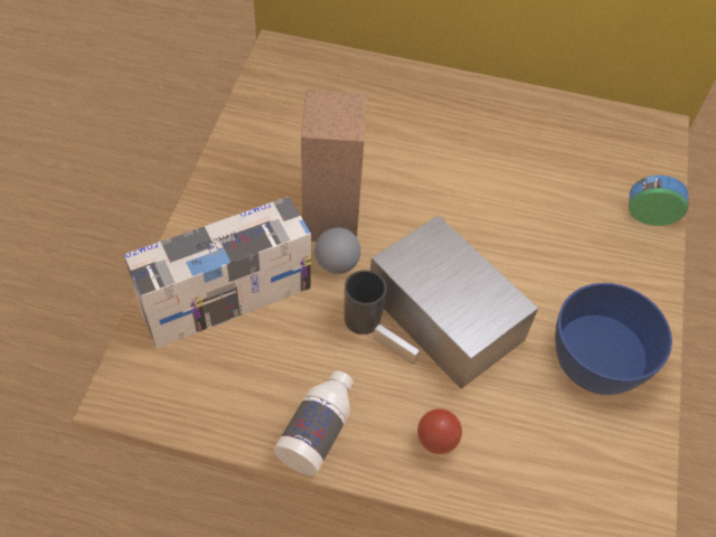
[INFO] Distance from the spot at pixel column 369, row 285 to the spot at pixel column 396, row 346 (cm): 9.1cm
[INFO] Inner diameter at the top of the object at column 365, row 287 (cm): 5.0cm
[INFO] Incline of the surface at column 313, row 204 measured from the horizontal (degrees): 90°
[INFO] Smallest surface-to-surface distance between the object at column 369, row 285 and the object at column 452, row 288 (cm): 0.6cm
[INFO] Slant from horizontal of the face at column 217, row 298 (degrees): 90°
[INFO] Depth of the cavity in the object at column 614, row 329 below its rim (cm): 6.1cm
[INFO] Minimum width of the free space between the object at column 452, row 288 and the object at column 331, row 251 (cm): 3.2cm
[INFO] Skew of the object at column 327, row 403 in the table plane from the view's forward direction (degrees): 23°
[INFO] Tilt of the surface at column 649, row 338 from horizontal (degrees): 76°
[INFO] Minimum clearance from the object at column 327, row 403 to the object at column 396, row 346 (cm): 8.4cm
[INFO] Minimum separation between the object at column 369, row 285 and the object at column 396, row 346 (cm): 0.6cm
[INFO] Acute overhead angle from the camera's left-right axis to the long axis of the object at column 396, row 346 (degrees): 37°
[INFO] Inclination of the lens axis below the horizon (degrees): 55°
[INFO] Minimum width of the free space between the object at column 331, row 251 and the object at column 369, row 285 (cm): 3.9cm
